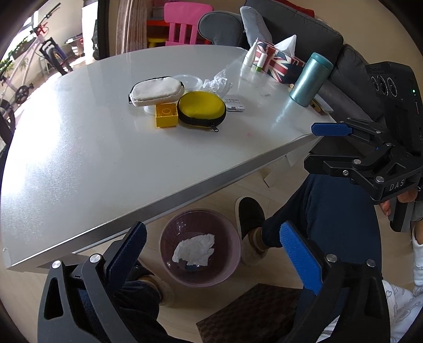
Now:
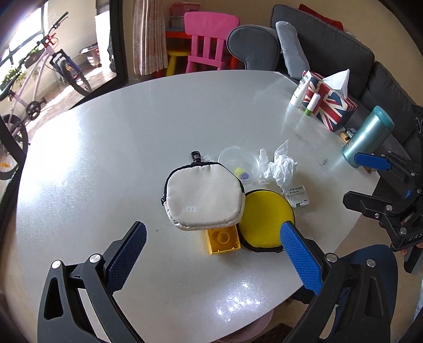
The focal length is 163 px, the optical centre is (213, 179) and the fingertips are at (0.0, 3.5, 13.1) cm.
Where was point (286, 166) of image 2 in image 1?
[220, 80]
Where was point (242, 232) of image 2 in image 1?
[180, 108]
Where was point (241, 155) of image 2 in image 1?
[188, 79]
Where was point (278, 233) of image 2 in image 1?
[208, 110]
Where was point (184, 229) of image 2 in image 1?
[140, 106]
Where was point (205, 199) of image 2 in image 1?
[155, 89]
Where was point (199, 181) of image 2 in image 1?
[154, 83]
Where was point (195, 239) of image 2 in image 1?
[148, 123]
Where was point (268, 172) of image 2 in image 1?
[206, 84]
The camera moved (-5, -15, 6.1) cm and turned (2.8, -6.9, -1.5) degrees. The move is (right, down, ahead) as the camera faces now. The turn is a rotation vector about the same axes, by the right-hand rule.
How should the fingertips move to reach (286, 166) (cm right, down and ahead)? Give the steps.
In image 1: (220, 80)
Lens distortion: too large to triangulate
Depth ~ 20.2 cm
Right of the camera ~ 9.7 cm
Down from the camera ~ -1.7 cm
From the fingertips = (right, down, depth) - fingertips = (9.7, -1.7, 20.2) - (0.0, 3.5, 13.1) = (9.7, -5.2, 7.1) cm
Would closing now pinch that exact spot? no
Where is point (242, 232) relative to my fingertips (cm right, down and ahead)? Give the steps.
In image 1: (180, 108)
Lens distortion: too large to triangulate
Depth ~ 16.4 cm
Right of the camera ~ 3.0 cm
Down from the camera ~ 5.7 cm
From the fingertips = (right, down, depth) - fingertips = (3.0, 5.7, 16.4) - (0.0, 3.5, 13.1) = (3.0, 2.2, 3.3) cm
Would closing now pinch that exact spot? no
